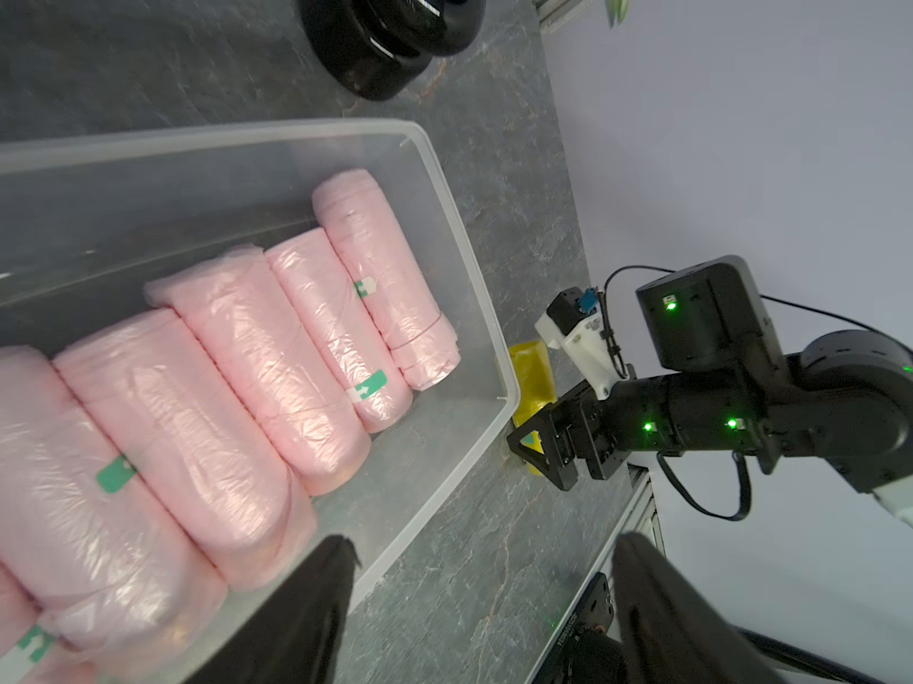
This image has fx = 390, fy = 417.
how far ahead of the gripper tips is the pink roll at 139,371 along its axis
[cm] approximately 7.7 cm
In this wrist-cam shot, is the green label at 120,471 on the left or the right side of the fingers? left
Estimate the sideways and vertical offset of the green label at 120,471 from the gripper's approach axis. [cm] 14.7 cm left; 3.0 cm down
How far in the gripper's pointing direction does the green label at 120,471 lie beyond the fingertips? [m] approximately 0.056 m
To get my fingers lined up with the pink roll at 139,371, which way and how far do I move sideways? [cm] 14.3 cm left
